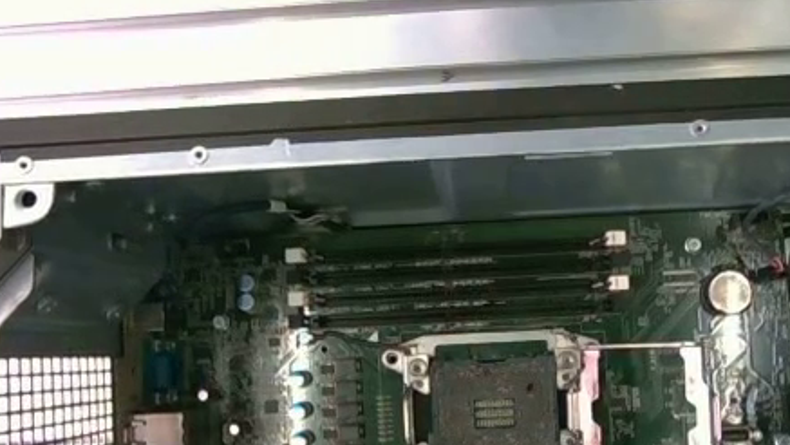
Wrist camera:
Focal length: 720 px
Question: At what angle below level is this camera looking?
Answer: About 77°.

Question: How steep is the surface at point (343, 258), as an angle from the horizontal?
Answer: About 9°.

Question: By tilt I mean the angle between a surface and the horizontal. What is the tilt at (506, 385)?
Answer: About 1°.

